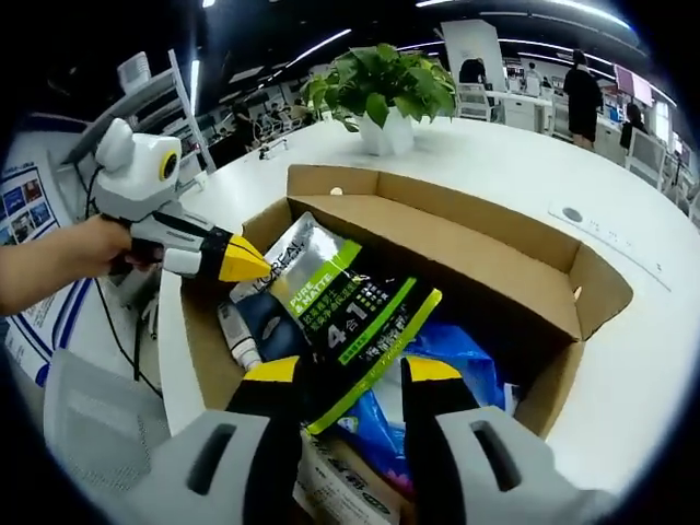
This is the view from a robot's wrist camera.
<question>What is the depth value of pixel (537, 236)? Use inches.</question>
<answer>7.2 in</answer>
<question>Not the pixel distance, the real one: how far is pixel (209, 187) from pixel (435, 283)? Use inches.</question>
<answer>44.0 in</answer>
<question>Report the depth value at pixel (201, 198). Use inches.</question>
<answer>31.4 in</answer>
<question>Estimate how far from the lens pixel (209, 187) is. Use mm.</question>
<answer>909 mm</answer>
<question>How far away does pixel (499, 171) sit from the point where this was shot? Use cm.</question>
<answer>37.0 cm</answer>
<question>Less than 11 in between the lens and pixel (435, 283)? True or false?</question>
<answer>True</answer>
